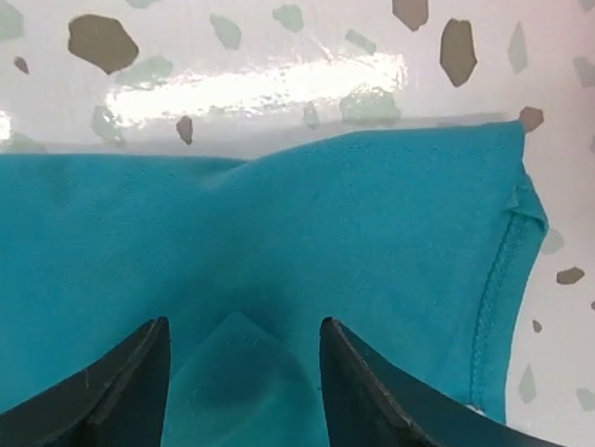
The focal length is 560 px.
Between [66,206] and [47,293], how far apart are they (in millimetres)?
28

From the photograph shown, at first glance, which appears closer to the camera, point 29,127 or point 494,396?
point 29,127

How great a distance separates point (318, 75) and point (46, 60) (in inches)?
3.31

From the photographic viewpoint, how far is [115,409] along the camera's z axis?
84mm

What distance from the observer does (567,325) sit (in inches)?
8.31

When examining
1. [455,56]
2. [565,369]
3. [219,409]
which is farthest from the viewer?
[565,369]

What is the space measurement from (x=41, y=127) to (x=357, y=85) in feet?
0.328

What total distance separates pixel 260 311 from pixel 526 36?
0.410 feet

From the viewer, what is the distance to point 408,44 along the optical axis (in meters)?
0.187

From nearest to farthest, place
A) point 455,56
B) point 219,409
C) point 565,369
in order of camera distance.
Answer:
point 219,409 < point 455,56 < point 565,369

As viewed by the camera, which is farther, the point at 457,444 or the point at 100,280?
the point at 100,280

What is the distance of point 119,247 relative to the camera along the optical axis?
16.6 centimetres

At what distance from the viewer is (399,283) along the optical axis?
0.180 metres

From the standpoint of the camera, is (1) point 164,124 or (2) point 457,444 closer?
(2) point 457,444

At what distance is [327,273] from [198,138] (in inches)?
2.32

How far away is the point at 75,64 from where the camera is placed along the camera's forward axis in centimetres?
16.8

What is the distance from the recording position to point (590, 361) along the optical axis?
215 mm

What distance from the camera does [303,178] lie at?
0.171 metres

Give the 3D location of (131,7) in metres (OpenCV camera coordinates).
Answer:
(-0.050, -0.065, 0.169)

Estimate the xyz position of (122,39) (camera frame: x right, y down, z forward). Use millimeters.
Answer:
(-53, -56, 170)

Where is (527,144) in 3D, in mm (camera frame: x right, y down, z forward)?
(77, -27, 198)

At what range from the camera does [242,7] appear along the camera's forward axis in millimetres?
176

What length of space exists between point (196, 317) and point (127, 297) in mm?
22
